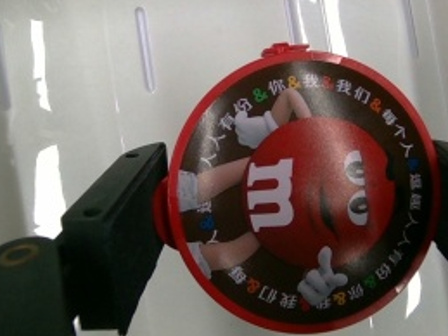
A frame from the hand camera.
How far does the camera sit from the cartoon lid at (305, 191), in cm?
8
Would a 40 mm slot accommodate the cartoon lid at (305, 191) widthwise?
nope
